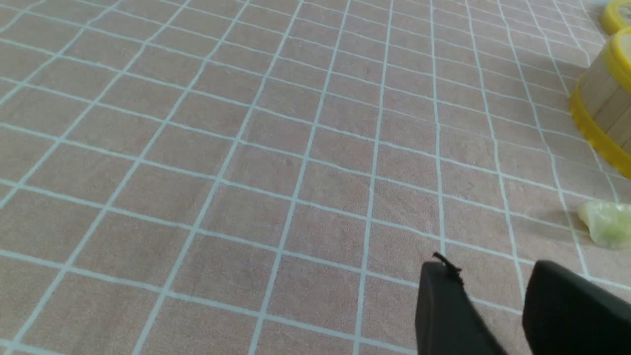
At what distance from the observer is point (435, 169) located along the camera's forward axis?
31.5cm

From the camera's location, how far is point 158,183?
24.9 cm

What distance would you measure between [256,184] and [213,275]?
6.6 centimetres

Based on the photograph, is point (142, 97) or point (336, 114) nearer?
point (142, 97)

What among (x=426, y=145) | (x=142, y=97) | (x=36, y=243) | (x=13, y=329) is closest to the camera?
(x=13, y=329)

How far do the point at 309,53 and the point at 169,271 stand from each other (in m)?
0.237

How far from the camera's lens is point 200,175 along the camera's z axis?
0.854 feet

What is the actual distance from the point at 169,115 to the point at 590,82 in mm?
367

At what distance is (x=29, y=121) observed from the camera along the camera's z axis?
258mm

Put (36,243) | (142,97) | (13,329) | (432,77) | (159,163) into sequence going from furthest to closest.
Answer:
(432,77)
(142,97)
(159,163)
(36,243)
(13,329)

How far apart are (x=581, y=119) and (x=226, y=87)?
1.033 ft

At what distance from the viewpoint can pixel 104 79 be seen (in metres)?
0.299

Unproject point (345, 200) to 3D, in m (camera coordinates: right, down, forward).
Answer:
(0.017, 0.011, 0.273)

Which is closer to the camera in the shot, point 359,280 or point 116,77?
point 359,280

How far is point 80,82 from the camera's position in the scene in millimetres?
291

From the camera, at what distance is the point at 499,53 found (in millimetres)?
473

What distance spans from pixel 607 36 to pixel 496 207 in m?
0.437

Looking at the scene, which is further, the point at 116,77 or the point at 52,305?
the point at 116,77

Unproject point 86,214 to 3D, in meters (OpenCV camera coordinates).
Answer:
(-0.117, 0.016, 0.225)

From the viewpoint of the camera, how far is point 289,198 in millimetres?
263

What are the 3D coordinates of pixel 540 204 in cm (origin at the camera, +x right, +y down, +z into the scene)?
(15.7, 1.5, 31.5)

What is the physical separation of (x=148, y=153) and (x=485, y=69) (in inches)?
13.04

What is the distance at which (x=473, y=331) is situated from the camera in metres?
0.081
